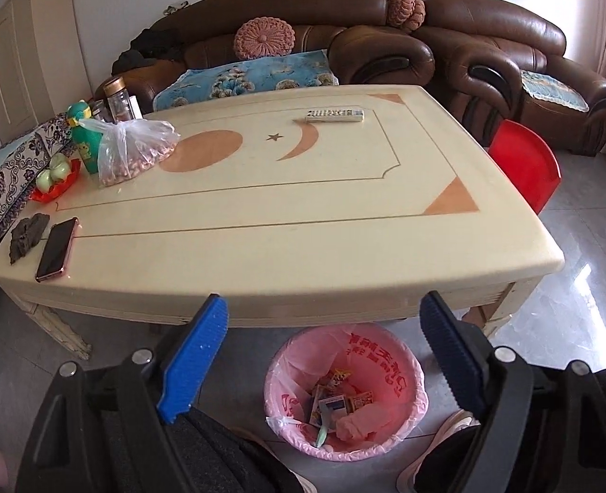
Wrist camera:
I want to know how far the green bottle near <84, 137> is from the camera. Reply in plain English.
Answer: From the lens, the green bottle near <84, 137> is about 0.558 metres away.
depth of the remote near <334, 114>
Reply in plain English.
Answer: The range from the camera to the remote near <334, 114> is 0.642 metres.
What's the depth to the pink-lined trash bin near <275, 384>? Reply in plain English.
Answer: From the lens, the pink-lined trash bin near <275, 384> is about 0.464 metres away.
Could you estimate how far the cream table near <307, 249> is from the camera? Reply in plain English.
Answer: The distance from the camera to the cream table near <307, 249> comes out to 0.386 metres.
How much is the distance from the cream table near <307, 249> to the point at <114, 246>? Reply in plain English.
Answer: The direct distance between the cream table near <307, 249> and the point at <114, 246> works out to 0.336 metres.
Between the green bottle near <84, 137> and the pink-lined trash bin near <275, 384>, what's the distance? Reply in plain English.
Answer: The vector from the green bottle near <84, 137> to the pink-lined trash bin near <275, 384> has a length of 0.728 metres.
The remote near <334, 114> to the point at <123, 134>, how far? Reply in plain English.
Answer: Between the remote near <334, 114> and the point at <123, 134>, the distance is 0.504 metres.
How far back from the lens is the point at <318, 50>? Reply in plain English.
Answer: In this image, the depth of the point at <318, 50> is roughly 1.423 metres.
